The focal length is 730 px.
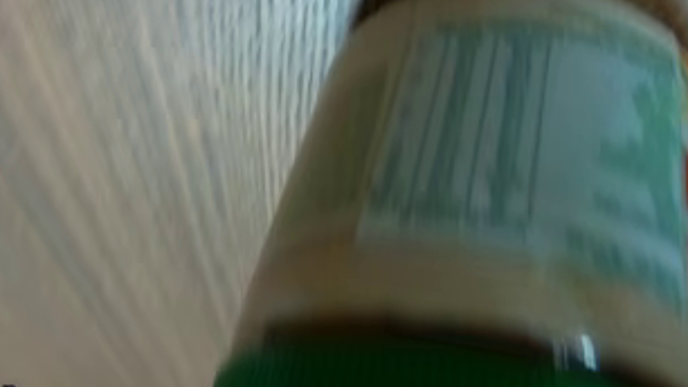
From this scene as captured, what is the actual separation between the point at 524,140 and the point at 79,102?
115 mm

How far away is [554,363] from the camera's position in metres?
0.076

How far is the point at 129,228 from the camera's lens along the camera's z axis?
215 mm

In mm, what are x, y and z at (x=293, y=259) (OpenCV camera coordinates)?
(-6, 8, 95)

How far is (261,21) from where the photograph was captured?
0.131 metres

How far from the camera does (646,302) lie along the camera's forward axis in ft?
0.269

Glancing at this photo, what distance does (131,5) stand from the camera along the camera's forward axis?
0.137 meters

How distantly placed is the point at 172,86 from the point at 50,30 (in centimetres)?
2.6

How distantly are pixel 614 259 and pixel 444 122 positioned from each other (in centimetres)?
2.7

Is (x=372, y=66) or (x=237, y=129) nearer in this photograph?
(x=372, y=66)

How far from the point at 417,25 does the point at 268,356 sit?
52mm

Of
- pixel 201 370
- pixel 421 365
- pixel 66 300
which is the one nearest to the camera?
pixel 421 365

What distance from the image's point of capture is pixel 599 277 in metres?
0.081

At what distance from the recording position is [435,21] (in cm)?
10.5

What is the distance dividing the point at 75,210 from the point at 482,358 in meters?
0.166

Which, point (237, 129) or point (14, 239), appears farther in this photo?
point (14, 239)

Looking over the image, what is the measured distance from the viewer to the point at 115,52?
0.150 m

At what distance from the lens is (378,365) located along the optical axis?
0.078 metres

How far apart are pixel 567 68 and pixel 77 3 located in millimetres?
94

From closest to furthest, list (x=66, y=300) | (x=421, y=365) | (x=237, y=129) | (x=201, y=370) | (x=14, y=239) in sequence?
1. (x=421, y=365)
2. (x=237, y=129)
3. (x=14, y=239)
4. (x=66, y=300)
5. (x=201, y=370)

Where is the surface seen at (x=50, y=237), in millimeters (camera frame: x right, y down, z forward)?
(-92, 14, 235)

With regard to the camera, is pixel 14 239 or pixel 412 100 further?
pixel 14 239

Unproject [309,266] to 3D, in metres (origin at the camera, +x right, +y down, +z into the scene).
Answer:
(-0.004, 0.009, 0.091)
